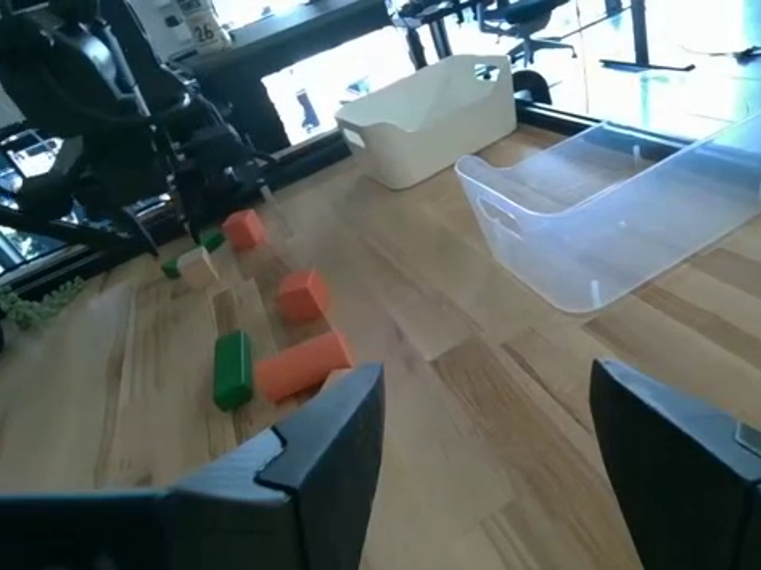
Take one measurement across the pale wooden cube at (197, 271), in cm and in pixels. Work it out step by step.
Physical span ≈ 4.0 cm
Opposite edges: (188, 251), (204, 286)
Span in pixels = √((204 - 188)² + (286 - 251)²) = 38 px
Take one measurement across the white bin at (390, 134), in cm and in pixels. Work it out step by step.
Physical span ≈ 20.2 cm
Opposite edges: (355, 156), (511, 83)
Span in pixels = √((511 - 355)² + (156 - 83)²) = 172 px
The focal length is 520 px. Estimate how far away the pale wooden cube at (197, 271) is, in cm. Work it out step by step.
Distance = focal length · physical span / span in pixels = 520 · 4.0 / 38 = 54.7 cm
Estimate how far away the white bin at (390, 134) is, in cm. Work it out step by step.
Distance = focal length · physical span / span in pixels = 520 · 20.2 / 172 = 61.1 cm
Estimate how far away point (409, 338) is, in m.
0.38
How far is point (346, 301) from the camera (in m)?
0.44
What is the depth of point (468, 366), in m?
0.34
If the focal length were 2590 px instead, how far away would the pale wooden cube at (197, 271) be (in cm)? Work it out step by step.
Distance = focal length · physical span / span in pixels = 2590 · 4.0 / 38 = 272.6 cm
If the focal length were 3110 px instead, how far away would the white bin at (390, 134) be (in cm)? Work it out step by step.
Distance = focal length · physical span / span in pixels = 3110 · 20.2 / 172 = 365.2 cm
